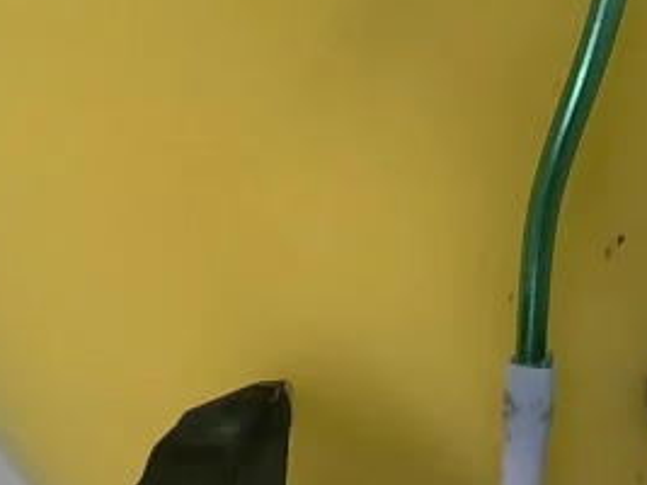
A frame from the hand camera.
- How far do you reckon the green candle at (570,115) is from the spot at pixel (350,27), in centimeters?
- about 2.5 cm
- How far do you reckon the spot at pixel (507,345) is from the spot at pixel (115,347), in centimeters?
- about 4.5 cm
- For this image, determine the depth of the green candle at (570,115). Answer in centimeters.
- about 9.0 cm
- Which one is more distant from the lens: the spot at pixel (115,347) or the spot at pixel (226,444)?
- the spot at pixel (115,347)
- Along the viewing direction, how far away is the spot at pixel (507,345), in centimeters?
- about 9.7 cm
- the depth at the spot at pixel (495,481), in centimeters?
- about 9.8 cm
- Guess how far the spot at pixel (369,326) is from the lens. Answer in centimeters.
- about 10.0 cm
